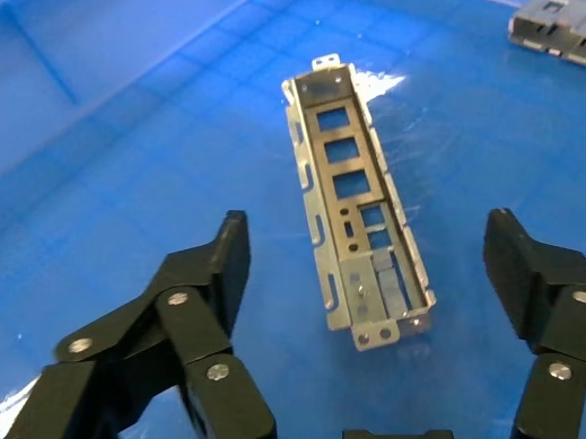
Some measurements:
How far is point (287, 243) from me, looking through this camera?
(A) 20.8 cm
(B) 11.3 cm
(A)

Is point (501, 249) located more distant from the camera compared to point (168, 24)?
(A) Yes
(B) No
(B)

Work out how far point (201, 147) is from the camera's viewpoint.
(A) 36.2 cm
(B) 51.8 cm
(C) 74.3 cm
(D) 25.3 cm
(D)

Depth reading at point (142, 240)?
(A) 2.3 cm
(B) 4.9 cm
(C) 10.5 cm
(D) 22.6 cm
(D)

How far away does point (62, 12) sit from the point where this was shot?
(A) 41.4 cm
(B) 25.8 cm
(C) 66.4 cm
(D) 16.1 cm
(B)

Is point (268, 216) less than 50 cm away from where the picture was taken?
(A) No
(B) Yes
(B)

